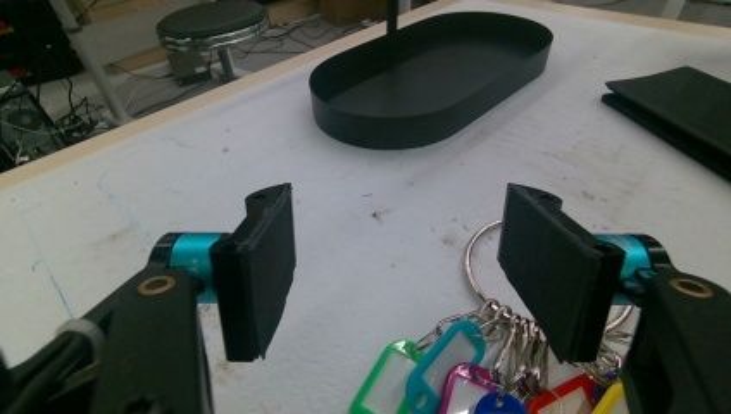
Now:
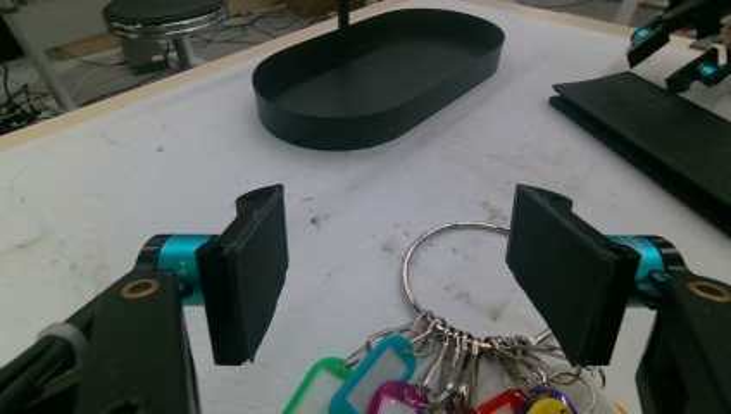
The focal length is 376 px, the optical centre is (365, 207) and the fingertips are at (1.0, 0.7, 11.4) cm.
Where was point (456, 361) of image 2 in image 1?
[524, 346]
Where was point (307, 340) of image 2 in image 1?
[377, 325]
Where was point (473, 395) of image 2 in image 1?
[544, 379]
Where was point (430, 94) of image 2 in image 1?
[481, 94]
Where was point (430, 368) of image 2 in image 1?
[500, 352]
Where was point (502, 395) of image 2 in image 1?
[575, 379]
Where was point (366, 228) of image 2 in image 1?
[425, 222]
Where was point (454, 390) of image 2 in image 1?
[527, 371]
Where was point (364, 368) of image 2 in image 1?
[437, 350]
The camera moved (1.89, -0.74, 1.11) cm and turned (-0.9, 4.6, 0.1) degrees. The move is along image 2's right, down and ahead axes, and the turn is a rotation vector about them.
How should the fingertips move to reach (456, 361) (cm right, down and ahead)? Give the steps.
In image 1: (524, 346)
Lens distortion: small
With the camera's turn undone = (524, 346) rotated by (0.9, -4.6, -0.1) degrees = (489, 335)
Parallax in x = 489 - 456 = 33 px
Pixels from centre = 489 - 365 = 124 px
Depth = (focal length * move right - pixels from centre * move ahead) / parallax = (376 * 1.89 - 124 * 1.11) / 33 = (710.64 - 137.64) / 33 = 573 / 33 = 17.4 cm
Right of the camera = (x - centre x) * depth / focal length = (456 - 365) * 17.4 / 376 = 4.2 cm
Down from the camera = (y - centre y) * depth / focal length = (361 - 207) * 17.4 / 376 = 7.1 cm
From the fingertips = (right, down, depth) - fingertips = (4.2, 7.1, 17.4) - (1.0, 0.7, 11.4) = (3.2, 6.4, 6.0) cm
Between the fingers? no
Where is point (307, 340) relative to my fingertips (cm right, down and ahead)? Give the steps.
In image 1: (377, 325)
Lens distortion: small
With the camera's turn undone = (377, 325) rotated by (0.9, -4.6, -0.1) degrees = (347, 319)
Parallax in x = 347 - 307 = 40 px
Pixels from centre = 347 - 365 = -18 px
Depth = (focal length * move right - pixels from centre * move ahead) / parallax = (376 * 1.89 - (-18) * 1.11) / 40 = (710.64 - (-19.98)) / 40 = 730.62 / 40 = 18.3 cm
Right of the camera = (x - centre x) * depth / focal length = (307 - 365) * 18.3 / 376 = -2.8 cm
Down from the camera = (y - centre y) * depth / focal length = (340 - 207) * 18.3 / 376 = 6.5 cm
From the fingertips = (right, down, depth) - fingertips = (-2.8, 6.5, 18.3) - (1.0, 0.7, 11.4) = (-3.8, 5.8, 6.9) cm
Between the fingers? no
